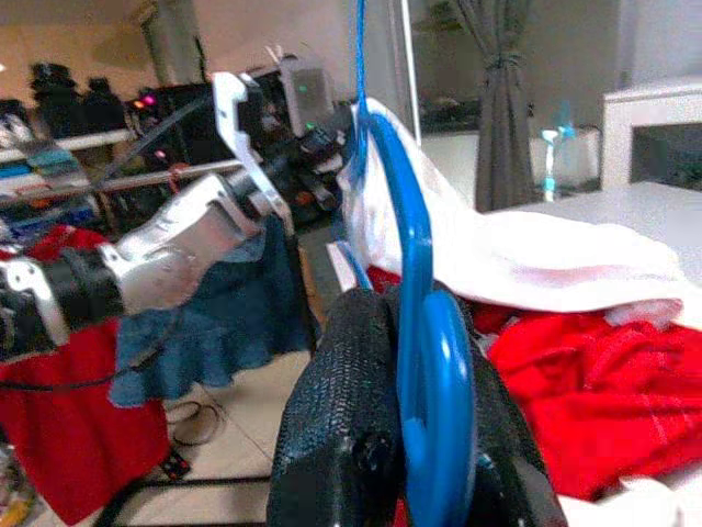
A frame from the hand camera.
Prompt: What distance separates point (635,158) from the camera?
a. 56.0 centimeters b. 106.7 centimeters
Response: b

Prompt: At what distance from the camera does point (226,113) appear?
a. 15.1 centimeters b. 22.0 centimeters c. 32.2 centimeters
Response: c

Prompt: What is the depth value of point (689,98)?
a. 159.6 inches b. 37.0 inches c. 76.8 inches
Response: b

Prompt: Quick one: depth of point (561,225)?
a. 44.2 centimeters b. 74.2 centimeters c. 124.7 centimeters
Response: a

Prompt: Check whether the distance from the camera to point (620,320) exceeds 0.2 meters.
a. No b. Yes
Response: b

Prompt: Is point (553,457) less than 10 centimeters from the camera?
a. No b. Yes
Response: a

